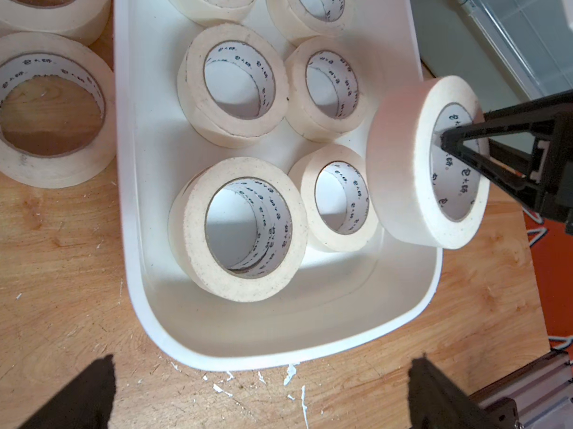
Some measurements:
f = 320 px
Current distance from fingertips to the tape roll located at [23, 56]? (Unit: cm) Just the number. 27.9
